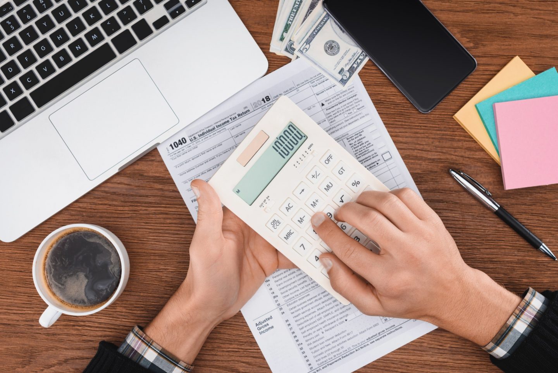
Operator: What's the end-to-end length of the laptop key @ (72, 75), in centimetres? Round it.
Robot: About 9cm, I think.
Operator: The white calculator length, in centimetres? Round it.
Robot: I'd guess 19cm.
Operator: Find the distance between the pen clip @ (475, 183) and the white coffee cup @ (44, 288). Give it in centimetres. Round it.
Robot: Around 43cm.
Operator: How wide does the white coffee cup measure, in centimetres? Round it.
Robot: roughly 8cm
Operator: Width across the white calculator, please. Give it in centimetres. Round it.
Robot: Best guess: 12cm.
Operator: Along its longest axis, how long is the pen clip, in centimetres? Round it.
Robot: 4cm.
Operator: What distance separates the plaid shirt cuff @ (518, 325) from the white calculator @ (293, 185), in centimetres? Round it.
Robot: Just about 26cm.
